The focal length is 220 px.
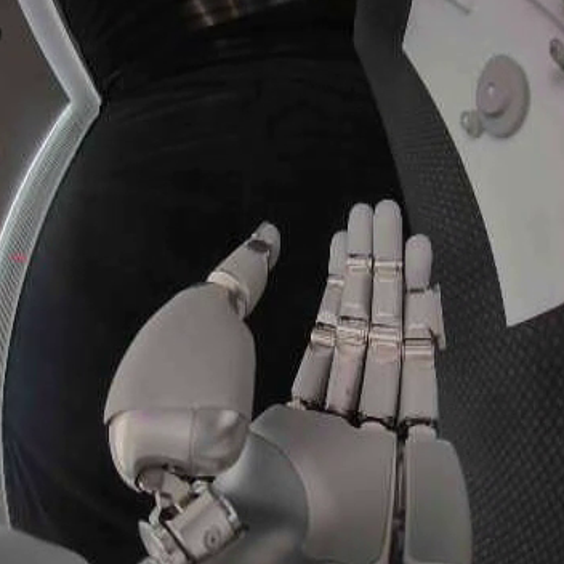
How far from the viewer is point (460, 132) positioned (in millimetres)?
169

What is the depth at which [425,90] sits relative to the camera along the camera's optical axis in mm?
220

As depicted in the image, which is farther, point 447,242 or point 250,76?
point 250,76

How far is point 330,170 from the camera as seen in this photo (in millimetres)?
799

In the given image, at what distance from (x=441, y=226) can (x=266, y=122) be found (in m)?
0.90

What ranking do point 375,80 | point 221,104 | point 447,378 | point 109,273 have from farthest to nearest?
point 221,104, point 109,273, point 375,80, point 447,378

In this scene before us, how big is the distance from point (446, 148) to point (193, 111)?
1.23 metres

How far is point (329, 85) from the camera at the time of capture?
3.138ft

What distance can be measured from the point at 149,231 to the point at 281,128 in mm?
664

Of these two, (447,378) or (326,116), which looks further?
(326,116)

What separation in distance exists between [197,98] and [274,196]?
0.79 meters

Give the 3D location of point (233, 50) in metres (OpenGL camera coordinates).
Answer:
(-0.322, 1.235, -1.120)

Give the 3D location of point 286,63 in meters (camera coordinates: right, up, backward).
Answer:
(0.025, 1.037, -1.047)

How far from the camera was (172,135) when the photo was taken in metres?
0.97

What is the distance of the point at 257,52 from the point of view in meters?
1.12

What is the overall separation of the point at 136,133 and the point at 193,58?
1.954 feet

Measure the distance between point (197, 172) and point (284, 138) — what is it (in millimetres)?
390

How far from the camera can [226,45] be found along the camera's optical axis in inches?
43.64

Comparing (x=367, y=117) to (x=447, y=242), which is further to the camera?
(x=367, y=117)

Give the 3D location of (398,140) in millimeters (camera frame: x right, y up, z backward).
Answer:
(204, 200, -322)

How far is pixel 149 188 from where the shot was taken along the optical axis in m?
0.87

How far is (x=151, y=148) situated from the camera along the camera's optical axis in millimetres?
959

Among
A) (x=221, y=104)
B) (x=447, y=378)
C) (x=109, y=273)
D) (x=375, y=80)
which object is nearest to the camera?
(x=447, y=378)
